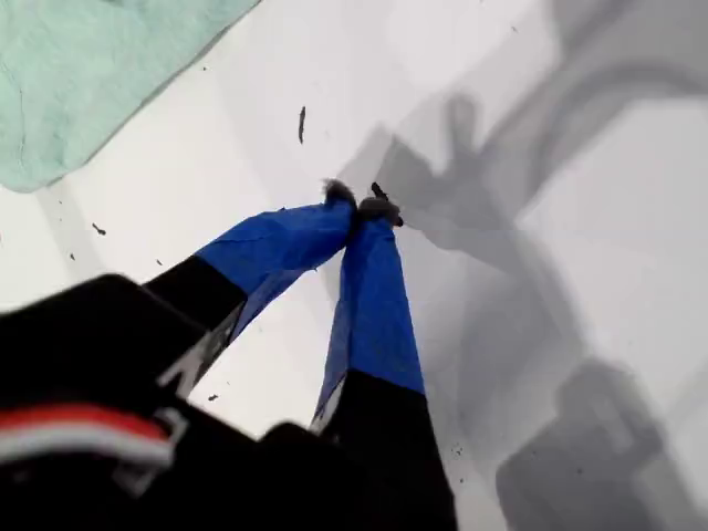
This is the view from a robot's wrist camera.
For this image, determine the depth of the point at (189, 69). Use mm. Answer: Maybe 195mm.
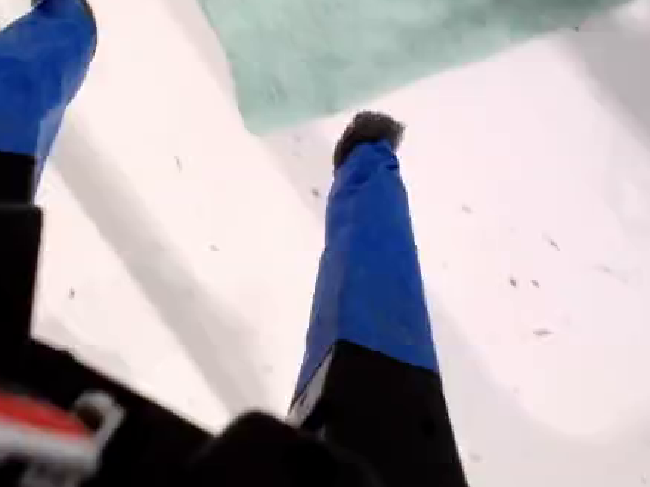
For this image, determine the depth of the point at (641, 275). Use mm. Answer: Maybe 273mm.
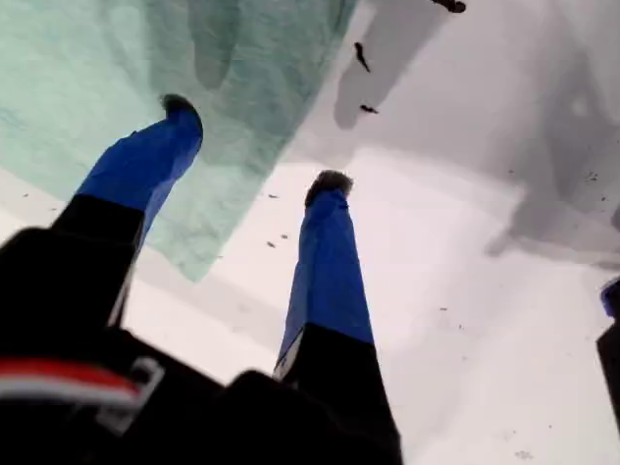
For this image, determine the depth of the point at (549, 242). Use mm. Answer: Maybe 189mm.
